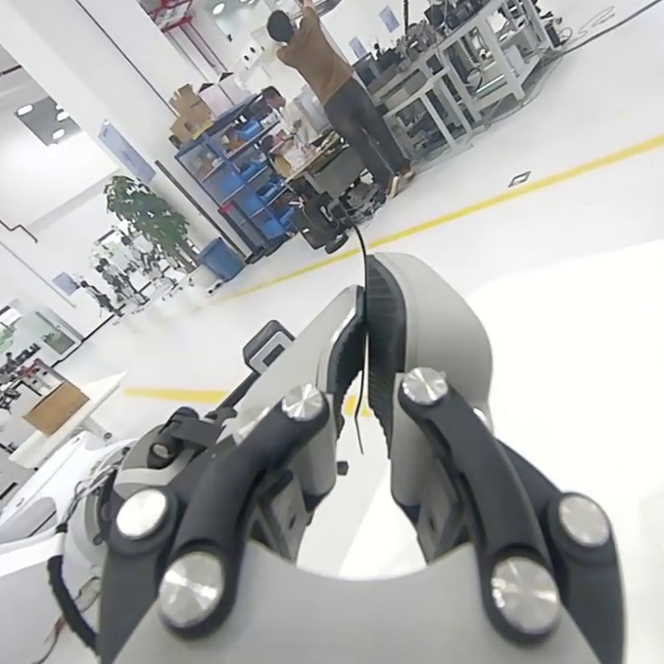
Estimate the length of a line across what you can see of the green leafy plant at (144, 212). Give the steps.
Actual size ≈ 142.4 cm
Endpoints: (109, 182), (198, 258)
Apparent size = √((198 − 109)² + (258 − 182)²) = 117 px
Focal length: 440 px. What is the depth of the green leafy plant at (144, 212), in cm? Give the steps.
Depth = focal length × actual size ÷ apparent size = 440 × 142.4 ÷ 117 = 535.5 cm
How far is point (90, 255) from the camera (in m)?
6.142
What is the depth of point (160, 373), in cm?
399.6
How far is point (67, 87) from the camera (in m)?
4.403
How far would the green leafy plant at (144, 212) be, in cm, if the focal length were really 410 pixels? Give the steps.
Depth = focal length × actual size ÷ apparent size = 410 × 142.4 ÷ 117 = 499.0 cm
